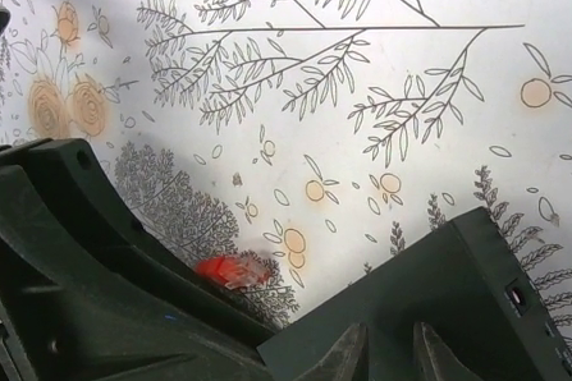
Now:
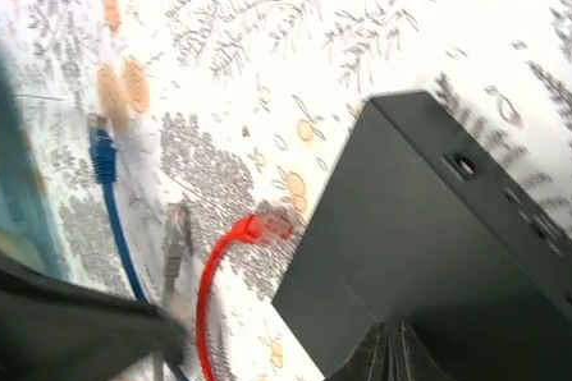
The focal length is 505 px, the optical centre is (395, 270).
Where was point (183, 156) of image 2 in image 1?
[145, 190]
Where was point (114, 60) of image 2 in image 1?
[61, 75]
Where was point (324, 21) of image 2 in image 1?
[355, 92]
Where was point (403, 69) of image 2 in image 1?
[440, 154]
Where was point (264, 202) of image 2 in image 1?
[249, 252]
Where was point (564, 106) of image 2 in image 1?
out of view
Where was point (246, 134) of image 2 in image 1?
[237, 182]
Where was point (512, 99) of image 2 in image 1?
[553, 201]
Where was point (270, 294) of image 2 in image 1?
hidden
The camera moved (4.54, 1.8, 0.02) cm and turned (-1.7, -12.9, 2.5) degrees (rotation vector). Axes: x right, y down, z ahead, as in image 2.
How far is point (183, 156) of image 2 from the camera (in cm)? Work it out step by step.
Match in image 1: (145, 190)
Lens distortion: small
With the camera's turn undone = (145, 190) rotated by (1.7, 12.9, -2.5) degrees = (270, 189)
Parallax in x = 270 - 183 = 87 px
Pixels from centre = 270 - 395 = -125 px
Depth = (focal length * move right - pixels from centre * move ahead) / parallax = (505 * 4.54 - (-125) * 0.02) / 87 = (2292.7 - (-2.5)) / 87 = 2295.2 / 87 = 26.4 cm
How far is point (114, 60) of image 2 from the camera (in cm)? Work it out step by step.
Match in image 1: (61, 75)
Lens distortion: too large to triangulate
Depth ~ 28.4 cm
